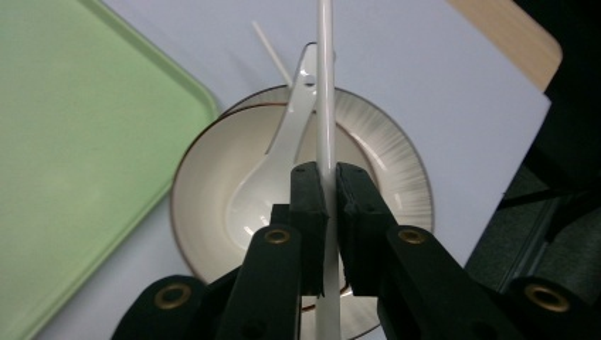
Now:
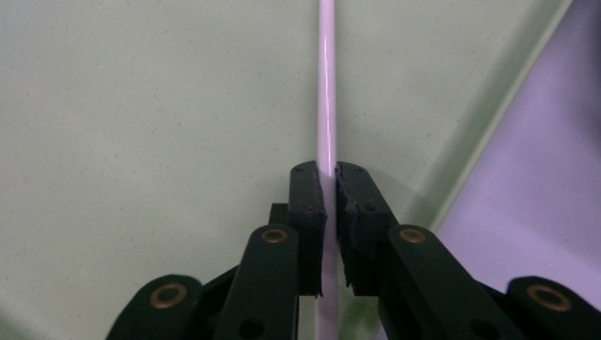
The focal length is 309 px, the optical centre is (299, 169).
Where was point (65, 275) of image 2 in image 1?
out of view
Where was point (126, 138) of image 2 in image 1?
out of view
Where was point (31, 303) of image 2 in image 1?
out of view
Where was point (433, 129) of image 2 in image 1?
[108, 227]
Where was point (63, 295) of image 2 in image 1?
out of view
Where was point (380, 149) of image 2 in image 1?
[75, 234]
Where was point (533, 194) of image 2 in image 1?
[157, 267]
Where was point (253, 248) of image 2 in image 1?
on the gripper
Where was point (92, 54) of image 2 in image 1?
out of view
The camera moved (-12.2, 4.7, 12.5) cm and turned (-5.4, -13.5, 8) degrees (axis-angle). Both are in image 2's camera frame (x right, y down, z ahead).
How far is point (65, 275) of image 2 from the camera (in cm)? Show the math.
In image 1: out of view, so can't triangulate
Depth ≈ 11.7 cm
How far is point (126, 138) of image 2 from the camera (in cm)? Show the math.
In image 1: out of view, so can't triangulate
Depth ≈ 12.1 cm
